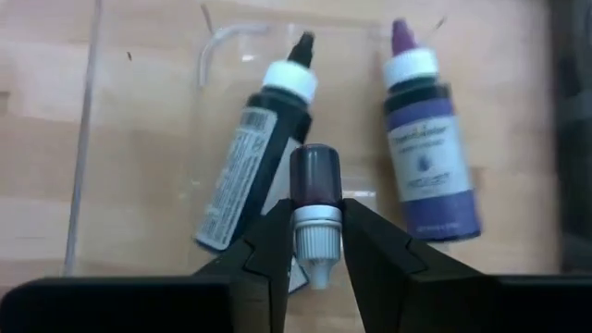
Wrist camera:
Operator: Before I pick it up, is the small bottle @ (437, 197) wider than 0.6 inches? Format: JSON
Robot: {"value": true}
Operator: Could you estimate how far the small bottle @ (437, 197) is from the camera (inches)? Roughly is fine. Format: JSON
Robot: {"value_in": 6}
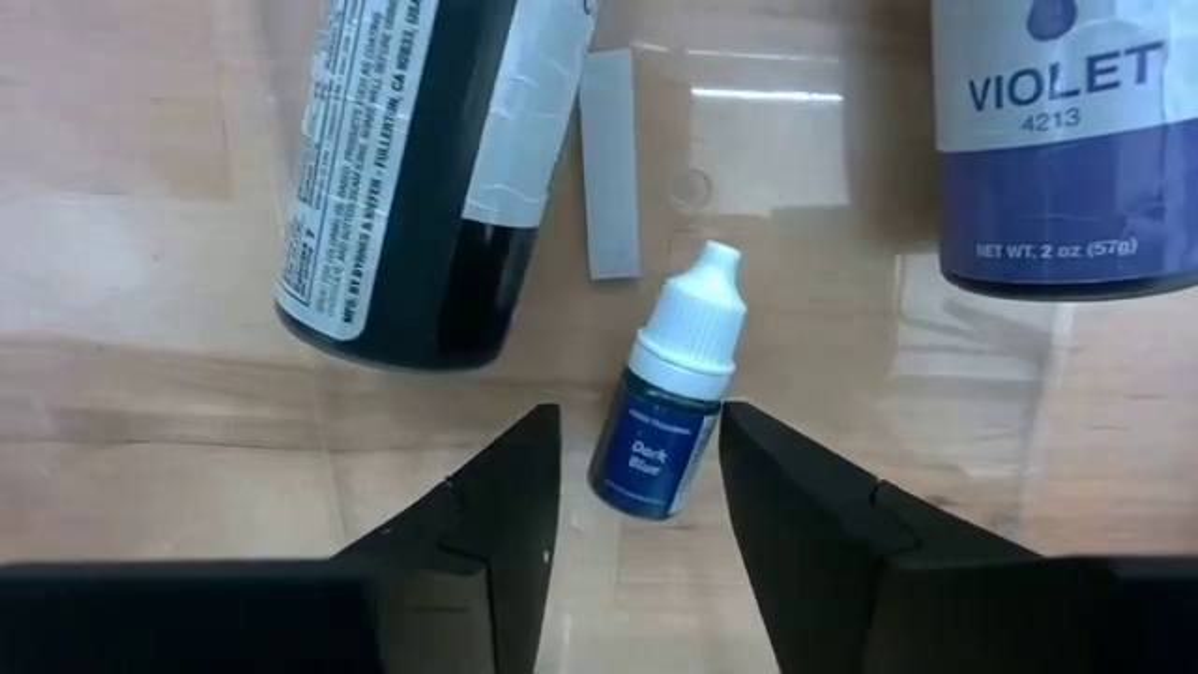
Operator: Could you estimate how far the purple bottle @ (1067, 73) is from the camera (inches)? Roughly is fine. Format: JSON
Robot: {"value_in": 3}
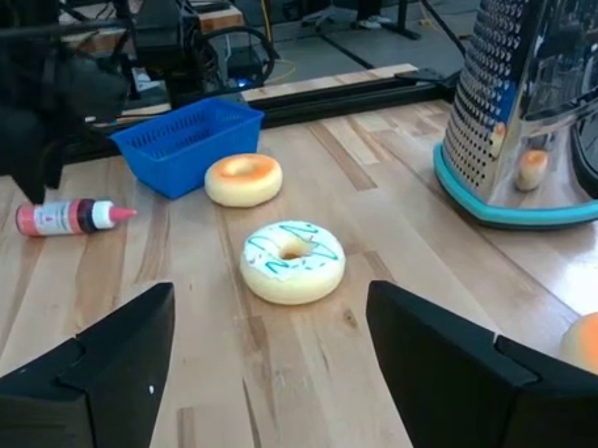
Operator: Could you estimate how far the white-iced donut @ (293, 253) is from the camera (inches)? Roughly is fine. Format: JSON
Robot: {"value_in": 14}
